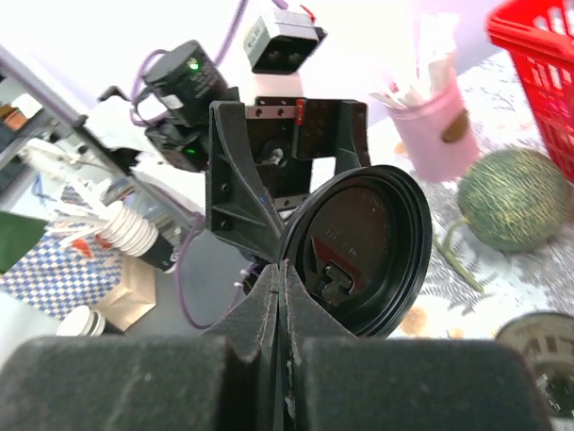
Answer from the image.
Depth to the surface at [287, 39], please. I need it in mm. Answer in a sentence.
The surface at [287, 39] sits about 253 mm away.
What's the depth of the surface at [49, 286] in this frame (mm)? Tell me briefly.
Maybe 738 mm.
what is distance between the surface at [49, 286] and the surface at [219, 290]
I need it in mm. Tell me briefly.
About 345 mm apart.
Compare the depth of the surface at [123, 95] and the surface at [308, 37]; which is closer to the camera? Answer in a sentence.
The surface at [308, 37] sits closer.
